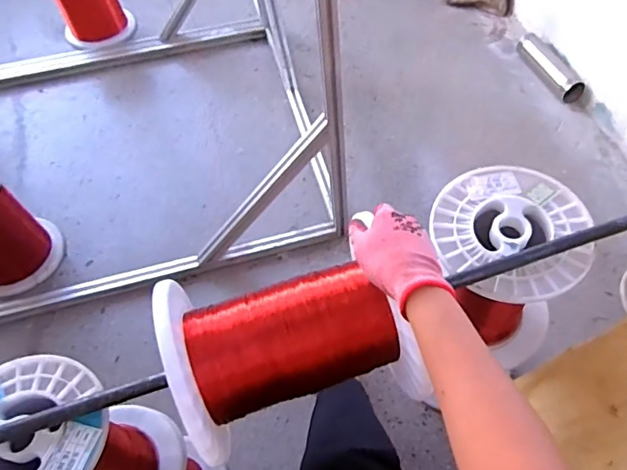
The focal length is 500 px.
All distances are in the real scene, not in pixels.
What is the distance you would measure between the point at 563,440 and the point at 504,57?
1173 millimetres

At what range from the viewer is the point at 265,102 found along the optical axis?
143.7cm

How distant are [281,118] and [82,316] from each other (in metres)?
0.701

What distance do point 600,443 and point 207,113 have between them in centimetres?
121.7

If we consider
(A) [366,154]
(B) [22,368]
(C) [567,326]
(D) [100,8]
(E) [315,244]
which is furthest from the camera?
(D) [100,8]

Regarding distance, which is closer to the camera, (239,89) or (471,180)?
(471,180)

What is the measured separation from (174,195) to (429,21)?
97.1 centimetres

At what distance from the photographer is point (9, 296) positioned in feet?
3.659

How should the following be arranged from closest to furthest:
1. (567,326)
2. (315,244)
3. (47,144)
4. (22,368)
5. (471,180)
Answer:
(22,368) → (471,180) → (567,326) → (315,244) → (47,144)

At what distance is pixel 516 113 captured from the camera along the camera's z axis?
52.65 inches

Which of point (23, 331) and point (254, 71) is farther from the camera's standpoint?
point (254, 71)

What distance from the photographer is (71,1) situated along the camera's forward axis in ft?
5.153

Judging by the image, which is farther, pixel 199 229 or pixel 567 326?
pixel 199 229

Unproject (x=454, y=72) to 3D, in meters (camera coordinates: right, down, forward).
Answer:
(0.403, -0.457, 1.436)

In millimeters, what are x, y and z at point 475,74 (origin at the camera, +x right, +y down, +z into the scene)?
(460, -448, 1421)

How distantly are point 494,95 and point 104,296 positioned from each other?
110.9cm

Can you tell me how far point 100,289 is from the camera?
1113 mm

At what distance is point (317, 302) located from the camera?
0.503 m

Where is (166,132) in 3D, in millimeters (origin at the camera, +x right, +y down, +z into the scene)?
(-388, -269, 1409)

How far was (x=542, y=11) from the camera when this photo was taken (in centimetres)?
143.2

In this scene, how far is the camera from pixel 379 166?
1.241m

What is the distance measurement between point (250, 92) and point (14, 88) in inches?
26.20

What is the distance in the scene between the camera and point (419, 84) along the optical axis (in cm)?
140.6
